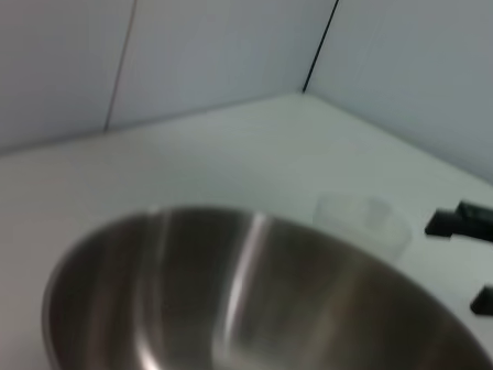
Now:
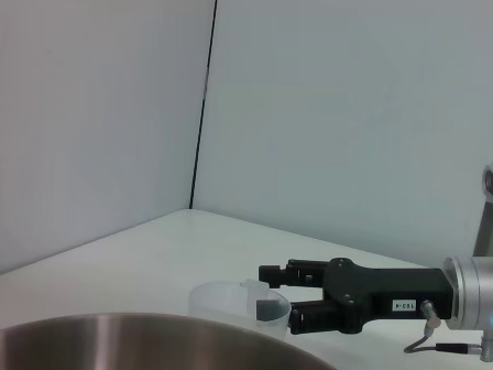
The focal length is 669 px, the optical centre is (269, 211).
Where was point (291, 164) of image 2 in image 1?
[419, 69]
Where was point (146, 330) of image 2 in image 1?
[291, 237]
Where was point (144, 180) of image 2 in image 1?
[272, 56]
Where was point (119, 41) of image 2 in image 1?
out of view
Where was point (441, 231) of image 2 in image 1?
out of view
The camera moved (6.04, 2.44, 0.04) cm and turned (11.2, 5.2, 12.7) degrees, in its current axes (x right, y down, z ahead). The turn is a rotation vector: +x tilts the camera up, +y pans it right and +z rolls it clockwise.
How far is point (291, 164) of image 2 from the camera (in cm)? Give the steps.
Match in image 1: (419, 69)
Lens distortion: small
With the camera's turn undone = (419, 69) rotated by (-11.2, -5.2, -12.7) degrees = (334, 180)
Shift in x = 334 - 291 = 43 px
Pixels from centre = 334 - 269 = 65 px
Depth = (focal length * move right - pixels from centre * move ahead) / shift = (669 * 6.04 - 65 * 0.04) / 43 = (4040.76 - 2.6) / 43 = 4038.16 / 43 = 93.9 cm
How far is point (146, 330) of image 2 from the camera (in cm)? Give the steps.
Match in image 1: (291, 237)
Lens distortion: small
With the camera's turn undone = (291, 237) rotated by (-11.2, -5.2, -12.7) degrees = (250, 371)
Shift in x = 250 - 146 = 104 px
Pixels from centre = 250 - 269 = -19 px
Depth = (focal length * move right - pixels from centre * move ahead) / shift = (669 * 6.04 - (-19) * 0.04) / 104 = (4040.76 - (-0.76)) / 104 = 4041.52 / 104 = 38.9 cm
